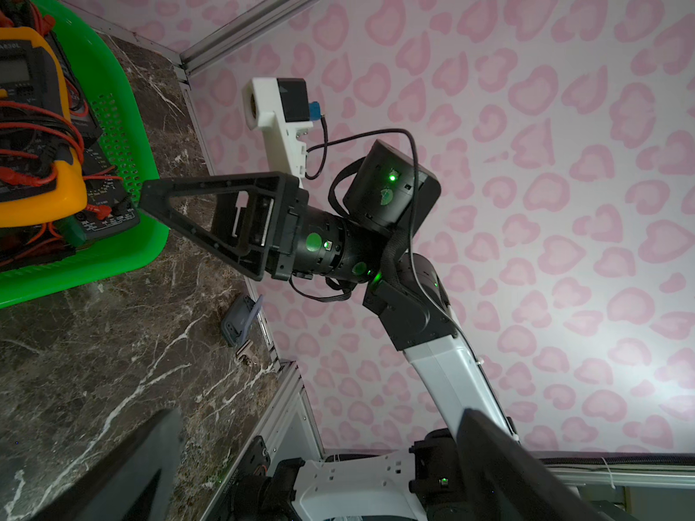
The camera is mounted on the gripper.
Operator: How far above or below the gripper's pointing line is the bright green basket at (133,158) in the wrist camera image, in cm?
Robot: 3.1 cm up
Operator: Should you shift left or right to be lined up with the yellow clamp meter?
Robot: left
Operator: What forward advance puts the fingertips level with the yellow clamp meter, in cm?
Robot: 16.8 cm
